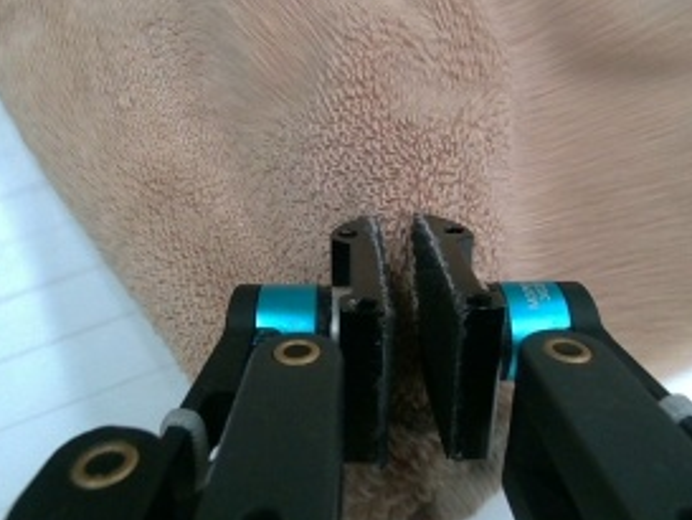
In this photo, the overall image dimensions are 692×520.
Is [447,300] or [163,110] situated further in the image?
[163,110]

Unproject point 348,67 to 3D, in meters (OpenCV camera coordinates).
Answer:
(0.001, -0.048, 0.135)

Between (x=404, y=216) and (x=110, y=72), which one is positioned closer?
(x=404, y=216)

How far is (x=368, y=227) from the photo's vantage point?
0.363ft

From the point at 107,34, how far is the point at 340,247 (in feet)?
0.40

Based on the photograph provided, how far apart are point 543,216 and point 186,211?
0.337ft

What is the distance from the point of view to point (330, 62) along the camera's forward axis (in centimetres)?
13.8

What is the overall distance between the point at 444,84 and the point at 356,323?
0.09 m

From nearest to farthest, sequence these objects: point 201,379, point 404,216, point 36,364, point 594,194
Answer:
point 201,379 → point 404,216 → point 36,364 → point 594,194

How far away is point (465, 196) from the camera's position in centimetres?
13.8

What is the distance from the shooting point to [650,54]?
0.19 meters

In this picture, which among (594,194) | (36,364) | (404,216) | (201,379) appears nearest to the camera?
(201,379)

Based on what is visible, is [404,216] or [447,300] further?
[404,216]

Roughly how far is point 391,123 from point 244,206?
0.04m

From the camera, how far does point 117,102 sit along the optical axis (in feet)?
0.53

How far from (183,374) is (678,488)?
11.3 centimetres

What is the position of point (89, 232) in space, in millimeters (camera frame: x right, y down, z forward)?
(-70, -8, 149)

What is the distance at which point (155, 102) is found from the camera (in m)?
0.16

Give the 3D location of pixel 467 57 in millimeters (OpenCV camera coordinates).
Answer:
(35, -58, 157)

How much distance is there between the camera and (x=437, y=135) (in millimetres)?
137

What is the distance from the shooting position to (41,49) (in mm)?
171

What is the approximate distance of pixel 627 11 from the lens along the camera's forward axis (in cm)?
19.6

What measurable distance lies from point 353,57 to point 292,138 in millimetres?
25
